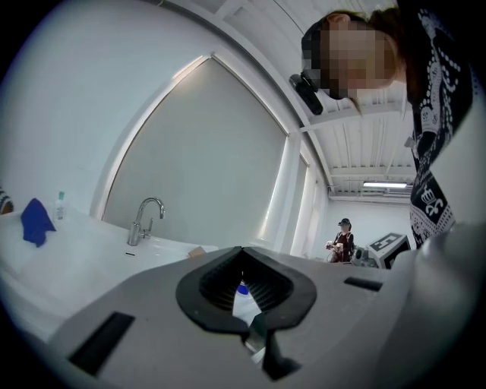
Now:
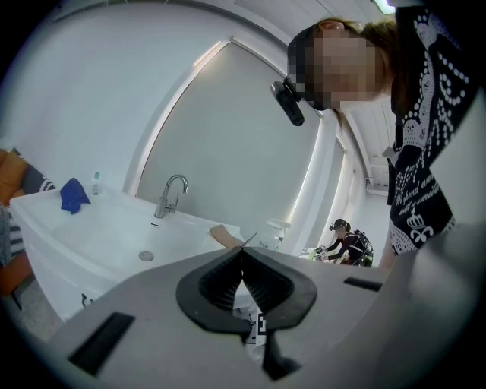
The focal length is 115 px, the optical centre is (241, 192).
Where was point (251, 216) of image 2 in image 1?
[226, 234]
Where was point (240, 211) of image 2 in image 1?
[215, 229]
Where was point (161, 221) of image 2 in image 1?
[136, 249]
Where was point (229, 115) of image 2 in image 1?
[203, 133]
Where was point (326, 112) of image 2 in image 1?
[292, 129]
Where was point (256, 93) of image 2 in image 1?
[229, 112]
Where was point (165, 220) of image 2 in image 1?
[140, 248]
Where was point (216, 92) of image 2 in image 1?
[192, 108]
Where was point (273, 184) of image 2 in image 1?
[245, 200]
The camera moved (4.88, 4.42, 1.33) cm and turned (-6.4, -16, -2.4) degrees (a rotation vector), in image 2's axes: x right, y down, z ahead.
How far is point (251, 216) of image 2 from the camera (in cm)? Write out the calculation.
Same point in image 1: (226, 234)
Lens distortion: small
Without the rotation = (226, 234) rotated by (6.4, 16, 2.4) degrees = (257, 220)
Parallax in x = 257 − 251 = 6 px, too small to triangulate
Estimated depth ≈ 108.9 cm
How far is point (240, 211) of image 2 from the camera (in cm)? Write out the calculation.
Same point in image 1: (215, 229)
Lens distortion: small
Without the rotation = (215, 229) rotated by (6.4, 16, 2.4) degrees = (247, 214)
Parallax in x = 247 − 240 = 7 px, too small to triangulate
Estimated depth ≈ 102.6 cm
